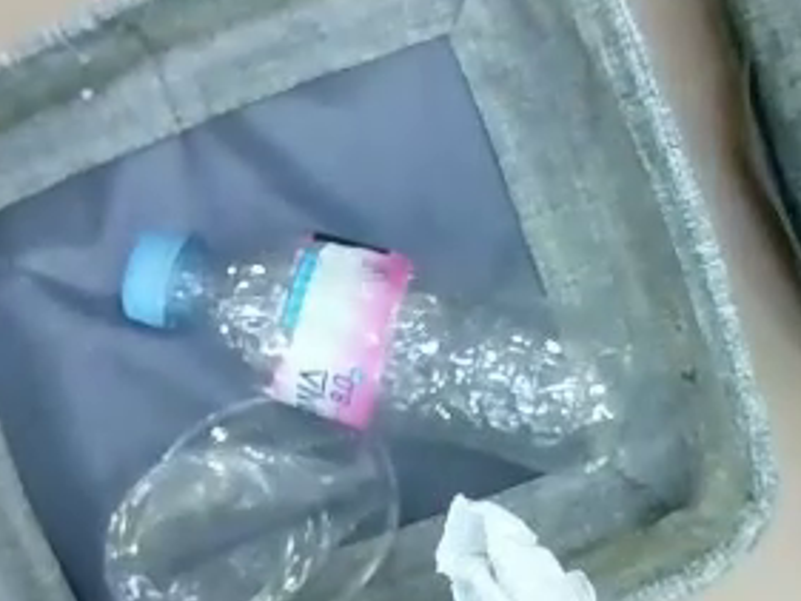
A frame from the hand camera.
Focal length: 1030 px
the pink label width (real): 3 cm.
the pink label actual length: 5 cm.
the pink label camera depth: 31 cm.
